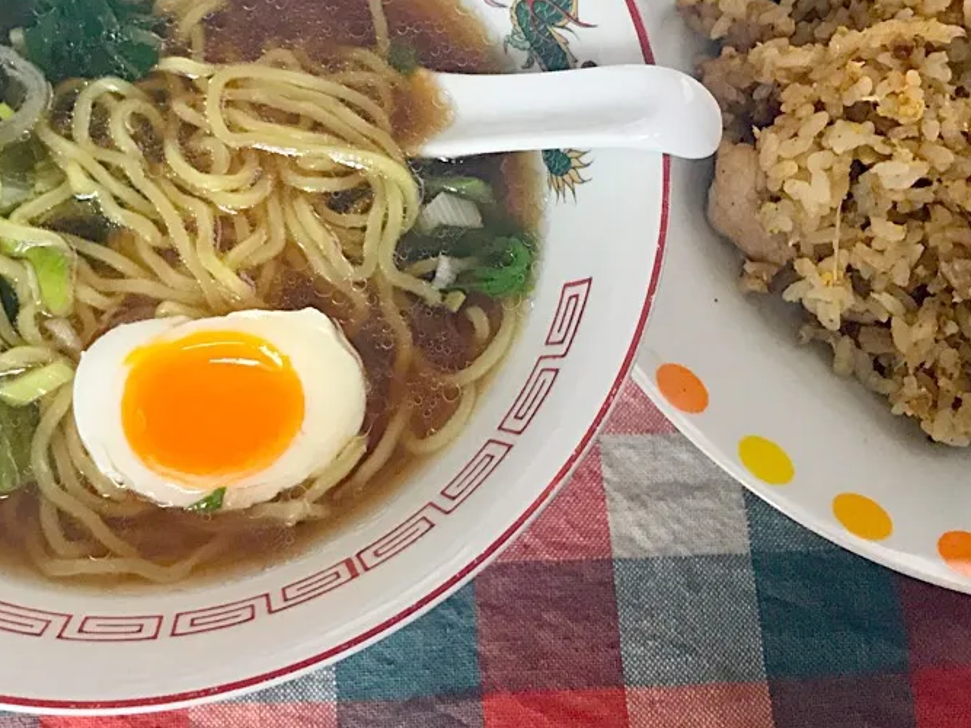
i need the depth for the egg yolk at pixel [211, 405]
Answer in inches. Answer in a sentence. The distance from the camera to the egg yolk at pixel [211, 405] is 13.7 inches.
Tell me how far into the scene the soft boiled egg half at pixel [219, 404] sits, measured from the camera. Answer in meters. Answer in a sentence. The z-distance from the camera to the soft boiled egg half at pixel [219, 404] is 0.347 meters.
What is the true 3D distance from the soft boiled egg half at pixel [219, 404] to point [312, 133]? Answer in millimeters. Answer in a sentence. Going straight from the soft boiled egg half at pixel [219, 404] to point [312, 133] covers 63 millimeters.
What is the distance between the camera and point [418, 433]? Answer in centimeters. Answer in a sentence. In this image, the depth of point [418, 433] is roughly 34.3 centimeters.
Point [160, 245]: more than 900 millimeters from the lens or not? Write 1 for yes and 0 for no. 0
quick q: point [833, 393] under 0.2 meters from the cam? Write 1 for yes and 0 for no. 0
